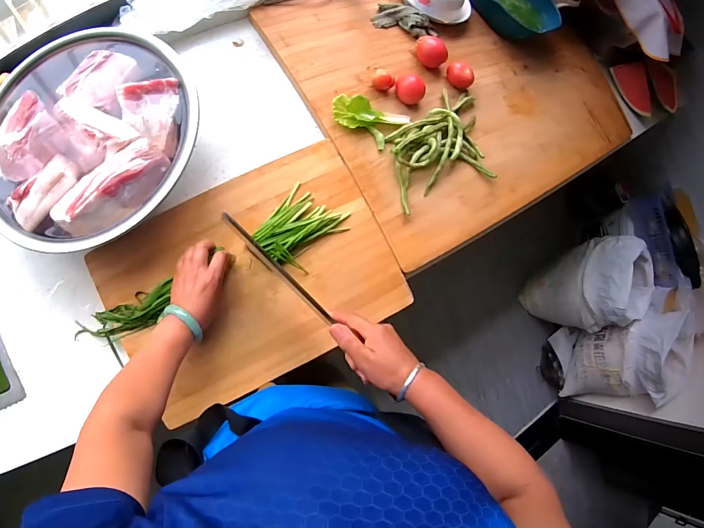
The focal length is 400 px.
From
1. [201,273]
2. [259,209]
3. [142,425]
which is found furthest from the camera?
[259,209]

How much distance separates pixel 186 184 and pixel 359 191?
278 millimetres

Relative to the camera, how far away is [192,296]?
487 mm

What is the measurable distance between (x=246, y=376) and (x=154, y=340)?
0.166 meters

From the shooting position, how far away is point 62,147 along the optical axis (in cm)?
45.4

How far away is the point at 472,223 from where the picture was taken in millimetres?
703

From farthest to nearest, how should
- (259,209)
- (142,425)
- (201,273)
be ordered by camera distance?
(259,209) → (201,273) → (142,425)

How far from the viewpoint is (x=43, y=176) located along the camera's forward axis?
41.0 centimetres

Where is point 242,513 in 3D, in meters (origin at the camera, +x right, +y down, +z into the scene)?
(-0.056, 0.142, 0.187)

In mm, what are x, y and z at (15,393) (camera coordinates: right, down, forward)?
(-544, 214, 451)

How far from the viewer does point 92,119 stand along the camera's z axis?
454mm

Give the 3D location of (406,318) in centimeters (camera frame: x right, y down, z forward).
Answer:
(26.3, 25.7, 187.6)

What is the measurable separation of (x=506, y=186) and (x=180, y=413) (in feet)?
2.337

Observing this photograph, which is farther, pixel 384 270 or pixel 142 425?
pixel 384 270

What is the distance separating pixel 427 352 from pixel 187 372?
1.397 metres

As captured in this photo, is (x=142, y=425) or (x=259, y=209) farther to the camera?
(x=259, y=209)

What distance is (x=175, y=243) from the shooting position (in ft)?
1.774

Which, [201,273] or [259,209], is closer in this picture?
[201,273]

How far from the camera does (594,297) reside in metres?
1.303

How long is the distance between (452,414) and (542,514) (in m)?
0.150

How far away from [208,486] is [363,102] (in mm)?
607

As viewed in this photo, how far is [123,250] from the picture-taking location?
0.532 meters

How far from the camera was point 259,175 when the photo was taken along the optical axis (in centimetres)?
59.4
